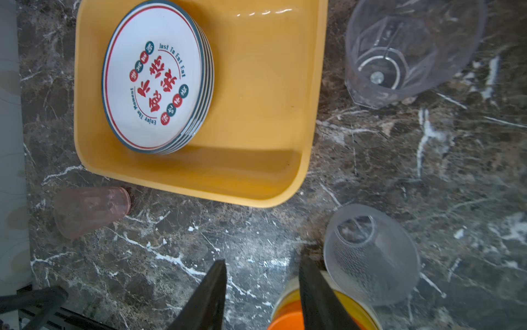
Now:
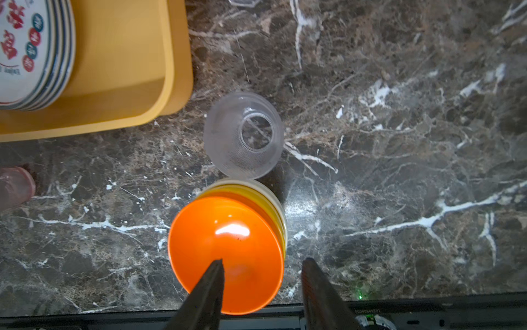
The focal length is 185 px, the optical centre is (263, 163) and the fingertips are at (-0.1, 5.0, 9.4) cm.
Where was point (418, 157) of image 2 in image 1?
out of view
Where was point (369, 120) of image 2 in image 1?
[498, 252]
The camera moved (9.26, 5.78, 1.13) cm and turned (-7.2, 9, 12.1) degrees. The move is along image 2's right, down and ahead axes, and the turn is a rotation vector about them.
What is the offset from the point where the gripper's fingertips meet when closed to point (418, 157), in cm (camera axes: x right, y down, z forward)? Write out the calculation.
In image 1: out of view, so can't triangulate
Depth ≈ 22.1 cm
Right of the camera = (x - centre x) · depth / focal length = (418 - 263) · 22.1 / 185 = 18.5 cm
Down from the camera = (y - centre y) · depth / focal length = (157 - 163) · 22.1 / 185 = -0.7 cm
From the fingertips = (right, down, depth) - fingertips = (18.5, -0.7, 22.1) - (-0.1, 5.0, 9.4) = (18.6, -5.7, 12.7) cm
Between the fingers? no
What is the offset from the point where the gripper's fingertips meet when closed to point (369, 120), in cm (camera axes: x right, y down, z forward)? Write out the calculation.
In image 1: (498, 252)
Lens distortion: small
Corrected for the turn = (498, 252) rotated by (7.2, -9, -12.1) degrees = (437, 175)
Parallax in x = 437 - 369 = 68 px
Pixels from centre = 437 - 263 = 174 px
Depth = (focal length · move right - pixels from centre · move ahead) / parallax = (185 · 9.26 - 174 · 1.13) / 68 = (1713.1 - 196.62) / 68 = 1516.48 / 68 = 22.3 cm
Right of the camera ≈ 12.8 cm
Down from the camera ≈ -4.8 cm
From the fingertips = (right, down, depth) - fingertips = (12.8, -4.8, 22.3) - (-0.1, 5.0, 9.4) = (12.9, -9.8, 12.9) cm
Between the fingers? no
